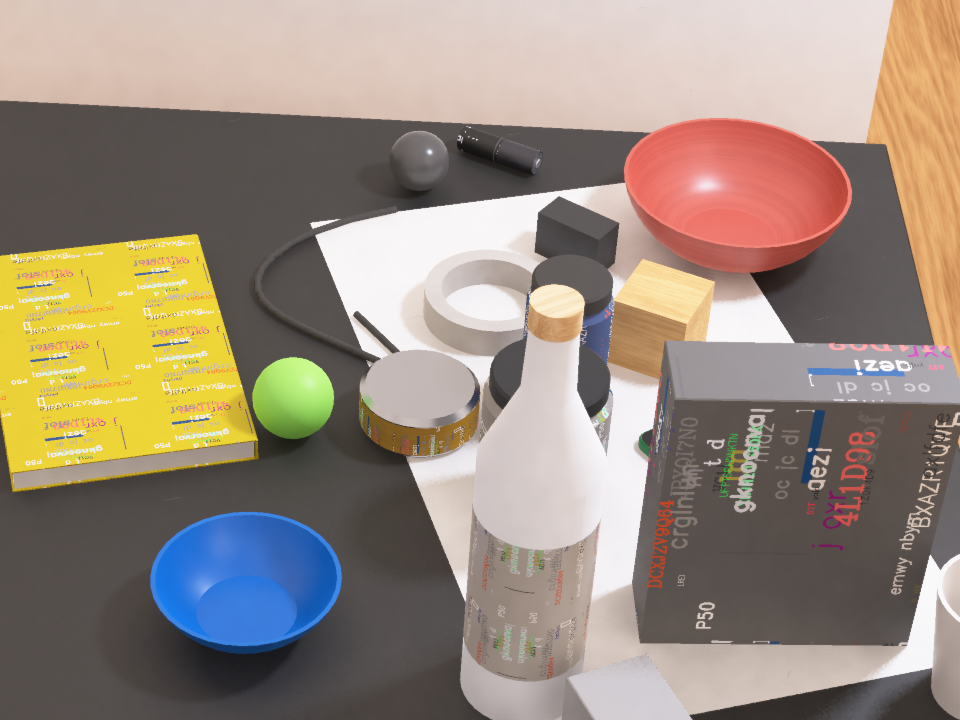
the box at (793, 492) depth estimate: 1.4 m
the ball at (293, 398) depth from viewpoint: 1.6 m
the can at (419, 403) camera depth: 1.6 m
